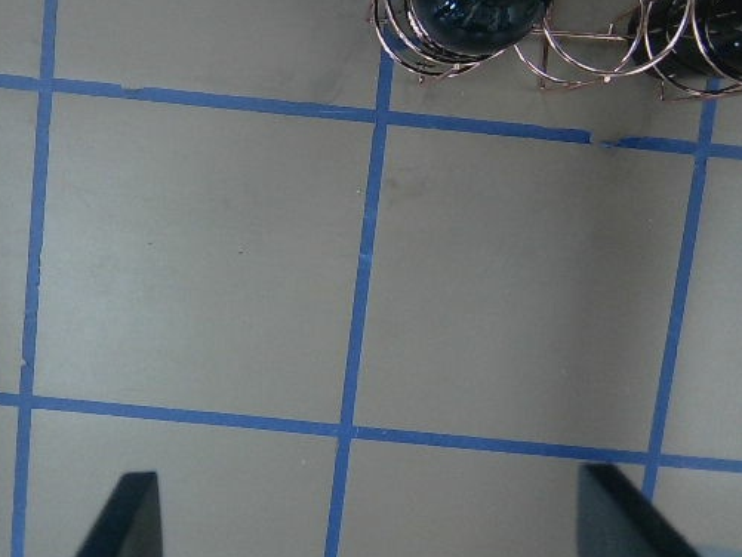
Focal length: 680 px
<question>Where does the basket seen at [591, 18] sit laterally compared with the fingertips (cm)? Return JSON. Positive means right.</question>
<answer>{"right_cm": 18.7}</answer>
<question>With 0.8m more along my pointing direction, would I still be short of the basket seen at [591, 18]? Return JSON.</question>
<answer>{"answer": false}</answer>
